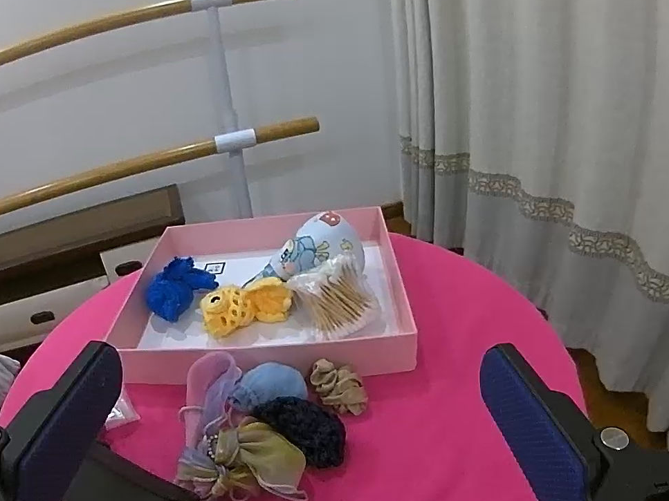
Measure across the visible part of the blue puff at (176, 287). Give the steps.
Real size ≈ 5.0 cm
Edge pixels: (162, 270), (191, 304)
Apparent size = √((191 − 162)² + (304 − 270)²) = 45 px
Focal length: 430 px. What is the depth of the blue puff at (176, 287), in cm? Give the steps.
Distance from the camera = focal length × real size ÷ apparent size = 430 × 5.0 ÷ 45 = 47.8 cm
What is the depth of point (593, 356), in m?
1.07
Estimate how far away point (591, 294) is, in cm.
100.8
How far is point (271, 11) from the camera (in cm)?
156.2
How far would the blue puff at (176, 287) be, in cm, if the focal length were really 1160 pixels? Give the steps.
Distance from the camera = focal length × real size ÷ apparent size = 1160 × 5.0 ÷ 45 = 128.9 cm
